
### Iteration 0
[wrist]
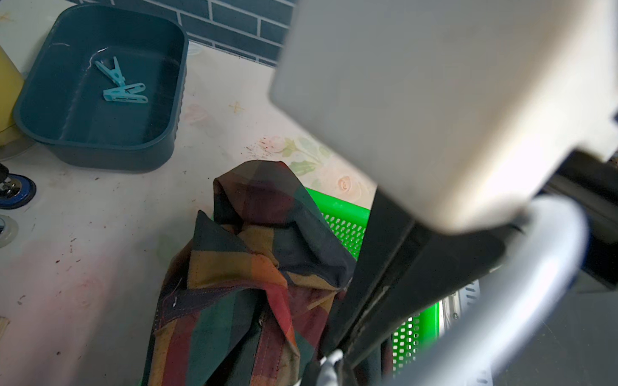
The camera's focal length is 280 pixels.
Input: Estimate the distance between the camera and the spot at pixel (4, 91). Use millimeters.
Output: 342 millimeters

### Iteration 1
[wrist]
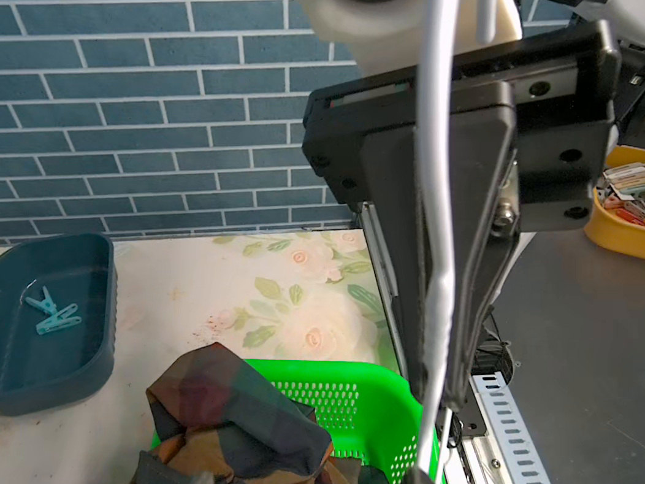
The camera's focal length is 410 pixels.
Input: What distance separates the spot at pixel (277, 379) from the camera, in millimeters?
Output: 432 millimeters
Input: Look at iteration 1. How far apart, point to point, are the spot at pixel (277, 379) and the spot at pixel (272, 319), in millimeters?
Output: 173 millimeters
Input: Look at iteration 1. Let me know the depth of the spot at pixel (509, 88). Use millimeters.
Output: 129 millimeters
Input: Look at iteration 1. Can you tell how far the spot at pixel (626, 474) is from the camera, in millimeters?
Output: 479 millimeters
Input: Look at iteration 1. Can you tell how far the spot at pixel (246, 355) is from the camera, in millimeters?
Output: 556 millimeters
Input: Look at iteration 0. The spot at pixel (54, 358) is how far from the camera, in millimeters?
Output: 301 millimeters
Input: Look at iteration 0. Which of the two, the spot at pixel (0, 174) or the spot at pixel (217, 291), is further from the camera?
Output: the spot at pixel (0, 174)
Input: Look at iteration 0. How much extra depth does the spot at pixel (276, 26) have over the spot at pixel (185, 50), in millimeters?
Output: 111 millimeters
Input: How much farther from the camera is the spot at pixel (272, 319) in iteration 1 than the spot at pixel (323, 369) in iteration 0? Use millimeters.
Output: 516 millimeters
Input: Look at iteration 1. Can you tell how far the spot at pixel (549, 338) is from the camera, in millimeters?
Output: 598 millimeters
